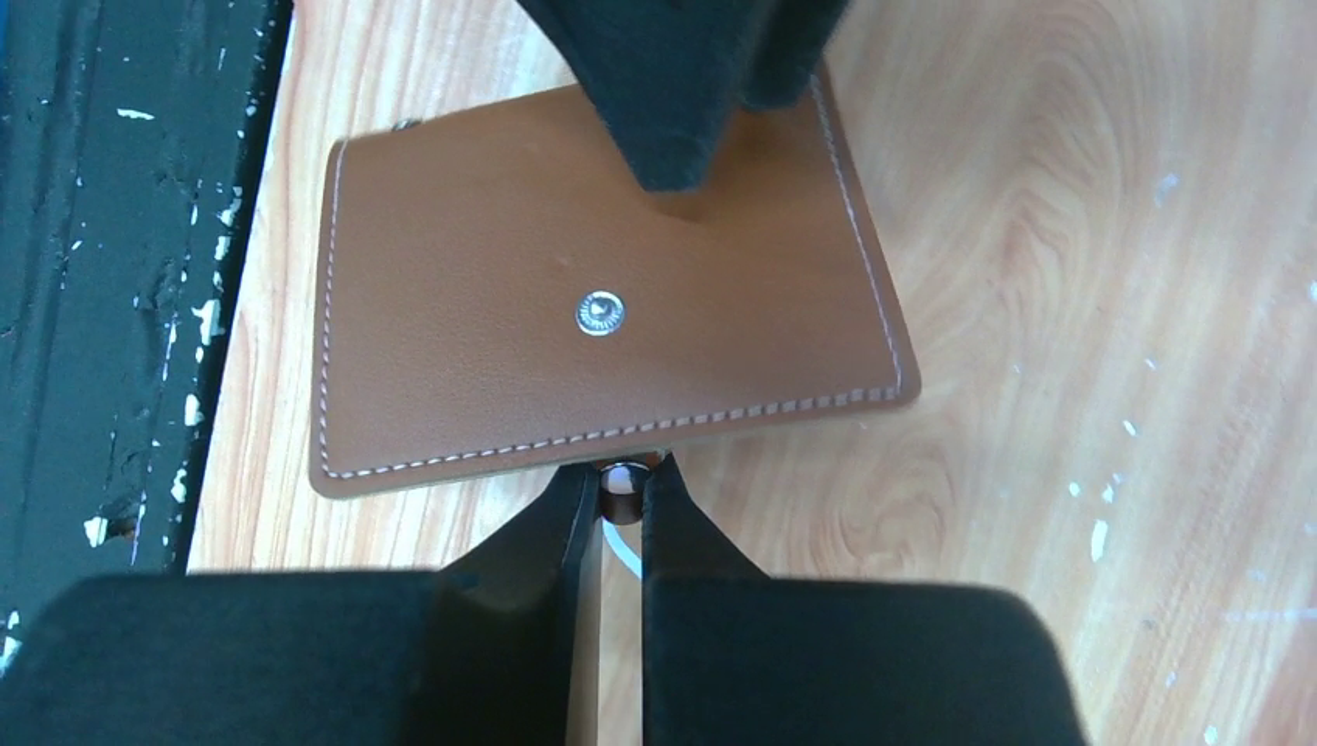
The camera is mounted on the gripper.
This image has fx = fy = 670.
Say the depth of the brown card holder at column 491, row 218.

12.5 cm, roughly.

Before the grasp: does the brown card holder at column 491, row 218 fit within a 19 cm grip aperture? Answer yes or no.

yes

